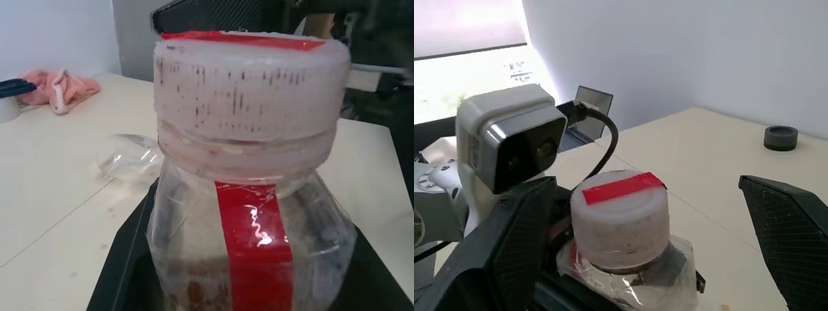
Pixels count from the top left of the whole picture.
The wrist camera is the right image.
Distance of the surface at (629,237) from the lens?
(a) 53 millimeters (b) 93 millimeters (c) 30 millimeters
b
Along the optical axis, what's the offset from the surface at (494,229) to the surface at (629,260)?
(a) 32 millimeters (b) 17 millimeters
a
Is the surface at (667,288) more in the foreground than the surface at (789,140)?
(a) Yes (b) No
a
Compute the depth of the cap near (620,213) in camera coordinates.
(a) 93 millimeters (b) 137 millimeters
a
